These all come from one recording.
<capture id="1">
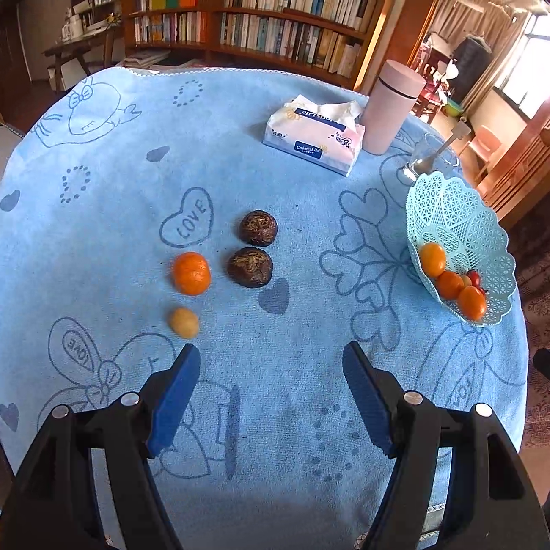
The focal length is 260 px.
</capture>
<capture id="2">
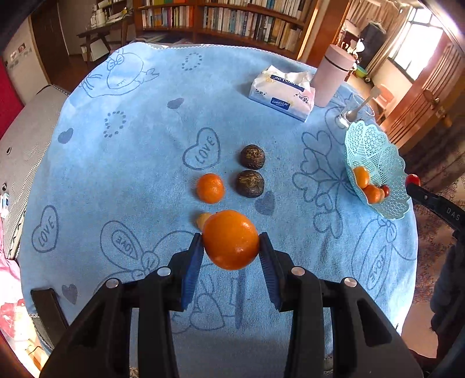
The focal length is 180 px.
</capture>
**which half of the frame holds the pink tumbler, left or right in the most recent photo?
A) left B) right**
B

